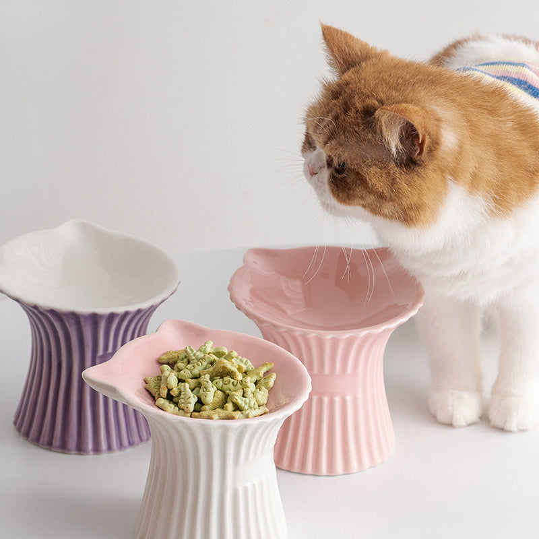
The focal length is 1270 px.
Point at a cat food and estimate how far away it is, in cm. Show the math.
Position in the image: (210, 384)
Opposite edges: (144, 378), (271, 388)
Size in the image = √((271 − 144)² + (388 − 378)²) = 127 px
Physical size ≈ 7.4 cm
Depth = focal length × physical size ÷ size in the image = 1270 × 7.4 ÷ 127 = 74.0 cm
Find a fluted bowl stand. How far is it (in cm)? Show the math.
Position in the image: (331, 346)
Opposite edges: (317, 249), (347, 471)
Size in the image = √((347 − 317)² + (471 − 249)²) = 224 px
Physical size ≈ 15.3 cm
Depth = focal length × physical size ÷ size in the image = 1270 × 15.3 ÷ 224 = 86.7 cm
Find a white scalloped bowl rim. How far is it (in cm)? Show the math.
Position in the image: (193, 334)
Opposite edges: (84, 370), (308, 376)
Size in the image = √((308 − 84)² + (376 − 370)²) = 224 px
Physical size ≈ 13.3 cm
Depth = focal length × physical size ÷ size in the image = 1270 × 13.3 ÷ 224 = 75.4 cm
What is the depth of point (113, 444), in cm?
86.4
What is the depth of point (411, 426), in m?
0.915
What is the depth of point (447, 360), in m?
0.929
